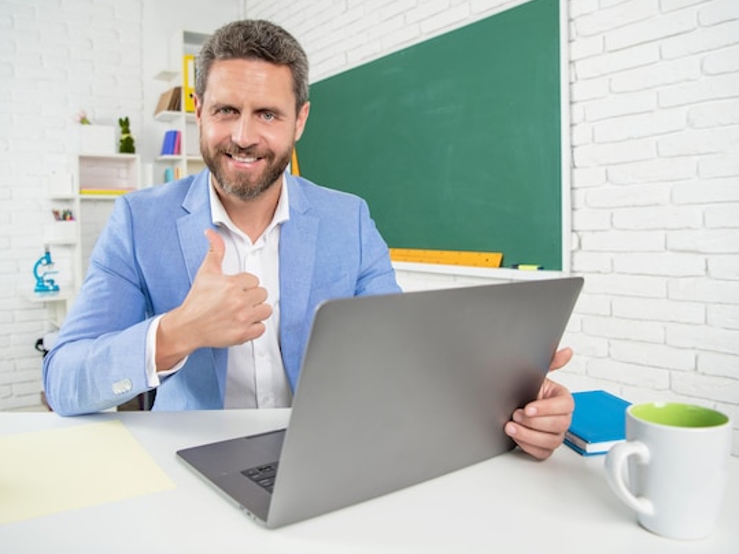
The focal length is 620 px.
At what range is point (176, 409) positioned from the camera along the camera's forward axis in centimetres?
139

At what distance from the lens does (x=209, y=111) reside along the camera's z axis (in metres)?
1.45

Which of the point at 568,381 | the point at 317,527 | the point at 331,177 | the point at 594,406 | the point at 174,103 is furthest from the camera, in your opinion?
the point at 174,103

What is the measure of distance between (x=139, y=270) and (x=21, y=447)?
0.52m

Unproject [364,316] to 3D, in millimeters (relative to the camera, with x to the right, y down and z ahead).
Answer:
(-5, 37, 589)

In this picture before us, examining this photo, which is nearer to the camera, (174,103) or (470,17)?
(470,17)

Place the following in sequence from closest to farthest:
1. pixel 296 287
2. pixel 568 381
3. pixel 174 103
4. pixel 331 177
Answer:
pixel 296 287 < pixel 568 381 < pixel 331 177 < pixel 174 103

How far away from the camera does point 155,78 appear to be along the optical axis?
487cm

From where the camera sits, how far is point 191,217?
1.43m

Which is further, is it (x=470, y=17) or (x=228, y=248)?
(x=470, y=17)

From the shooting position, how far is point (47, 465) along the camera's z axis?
0.85 metres

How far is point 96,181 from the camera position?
471cm

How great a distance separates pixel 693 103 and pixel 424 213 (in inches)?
52.7

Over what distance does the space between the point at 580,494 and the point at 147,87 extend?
4.90m

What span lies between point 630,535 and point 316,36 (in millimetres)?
3776

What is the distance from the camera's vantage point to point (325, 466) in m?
0.65

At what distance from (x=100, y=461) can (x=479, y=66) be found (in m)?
2.30

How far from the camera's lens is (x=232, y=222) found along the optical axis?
154 centimetres

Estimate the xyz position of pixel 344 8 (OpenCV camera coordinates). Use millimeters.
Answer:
(-144, -1577, 3630)

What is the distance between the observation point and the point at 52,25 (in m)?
4.49

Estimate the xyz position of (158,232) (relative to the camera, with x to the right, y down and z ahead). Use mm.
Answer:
(-470, -99, 1391)

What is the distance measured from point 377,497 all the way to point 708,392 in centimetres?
160

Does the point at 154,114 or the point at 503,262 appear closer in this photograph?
the point at 503,262
